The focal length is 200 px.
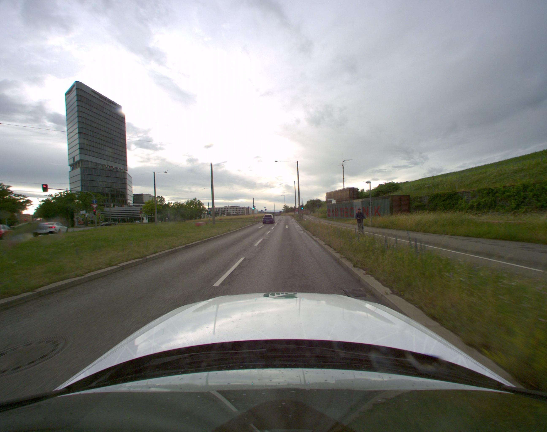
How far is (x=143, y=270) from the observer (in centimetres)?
559

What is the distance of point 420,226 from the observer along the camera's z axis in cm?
1374

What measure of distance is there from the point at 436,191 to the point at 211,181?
97.2ft

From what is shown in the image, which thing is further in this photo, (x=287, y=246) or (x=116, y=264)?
(x=287, y=246)

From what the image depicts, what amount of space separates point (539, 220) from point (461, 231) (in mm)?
3182

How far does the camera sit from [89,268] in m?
5.36

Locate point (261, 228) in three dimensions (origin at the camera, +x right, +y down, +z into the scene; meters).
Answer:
(-1.69, 1.44, 21.98)

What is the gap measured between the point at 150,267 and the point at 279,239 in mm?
7558

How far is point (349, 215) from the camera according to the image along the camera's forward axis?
34.2 m

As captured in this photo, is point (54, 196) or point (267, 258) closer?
point (267, 258)

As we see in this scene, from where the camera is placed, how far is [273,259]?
7.04 meters

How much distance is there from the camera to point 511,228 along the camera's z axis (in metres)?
9.15

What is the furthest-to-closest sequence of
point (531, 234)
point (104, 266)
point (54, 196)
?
point (54, 196)
point (531, 234)
point (104, 266)

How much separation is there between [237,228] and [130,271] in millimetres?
15505

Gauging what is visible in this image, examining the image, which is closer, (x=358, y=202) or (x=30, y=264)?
(x=30, y=264)

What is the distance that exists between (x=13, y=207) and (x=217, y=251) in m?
81.9

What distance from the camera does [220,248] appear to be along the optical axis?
943cm

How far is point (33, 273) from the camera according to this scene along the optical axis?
4.74 m

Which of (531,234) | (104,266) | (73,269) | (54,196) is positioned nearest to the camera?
(73,269)

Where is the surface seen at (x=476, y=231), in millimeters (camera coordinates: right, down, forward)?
(10058, 841, 10319)

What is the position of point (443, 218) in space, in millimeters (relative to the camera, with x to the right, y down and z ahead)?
(10536, 234, 12961)

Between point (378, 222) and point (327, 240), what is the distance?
9.38 metres

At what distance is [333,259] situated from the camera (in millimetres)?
6913
